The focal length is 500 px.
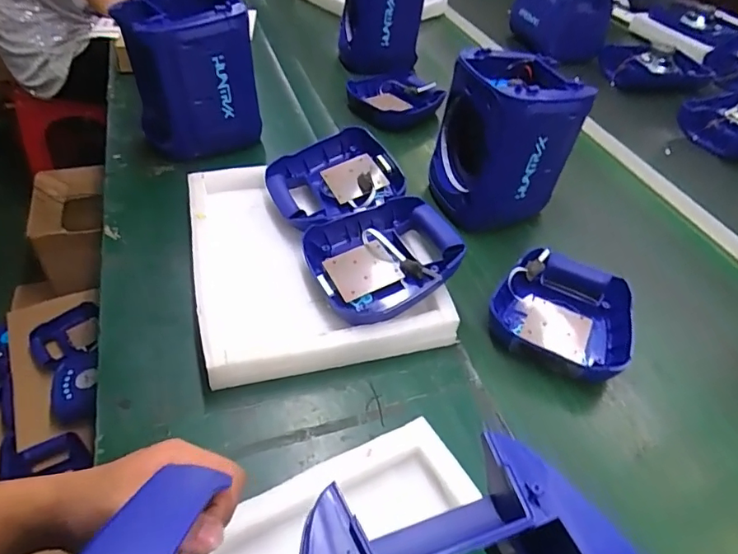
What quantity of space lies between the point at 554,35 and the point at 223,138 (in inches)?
36.30

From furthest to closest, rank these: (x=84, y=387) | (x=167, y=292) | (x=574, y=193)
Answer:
(x=84, y=387) → (x=574, y=193) → (x=167, y=292)

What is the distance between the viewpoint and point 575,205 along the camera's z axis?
86.1 centimetres

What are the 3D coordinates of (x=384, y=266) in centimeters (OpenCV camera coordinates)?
(1.9, -1.3, 62.1)

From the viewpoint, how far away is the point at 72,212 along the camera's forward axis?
1.546 metres

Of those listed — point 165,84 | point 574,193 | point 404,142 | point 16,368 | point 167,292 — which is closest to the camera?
point 167,292

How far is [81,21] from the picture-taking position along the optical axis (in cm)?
138.1

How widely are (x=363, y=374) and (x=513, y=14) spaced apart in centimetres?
121.3

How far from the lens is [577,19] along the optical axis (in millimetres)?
1258

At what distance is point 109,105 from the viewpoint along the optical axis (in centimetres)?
96.5

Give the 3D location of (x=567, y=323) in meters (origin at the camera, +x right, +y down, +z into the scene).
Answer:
(0.250, 0.059, 0.636)

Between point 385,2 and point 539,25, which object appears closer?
point 385,2

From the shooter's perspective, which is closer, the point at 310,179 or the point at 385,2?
the point at 310,179

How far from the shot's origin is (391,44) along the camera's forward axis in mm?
1149

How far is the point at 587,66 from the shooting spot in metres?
1.325

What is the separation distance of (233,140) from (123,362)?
1.482 feet

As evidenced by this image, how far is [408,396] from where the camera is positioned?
554 millimetres

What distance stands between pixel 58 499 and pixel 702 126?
1.237m

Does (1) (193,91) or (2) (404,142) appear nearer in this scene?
(1) (193,91)

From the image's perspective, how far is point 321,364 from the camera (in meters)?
0.562

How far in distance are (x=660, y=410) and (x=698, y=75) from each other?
96.0 centimetres

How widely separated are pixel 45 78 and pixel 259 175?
44.76 inches

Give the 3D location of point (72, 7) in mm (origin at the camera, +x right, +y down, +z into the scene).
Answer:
(-797, -726, 1355)
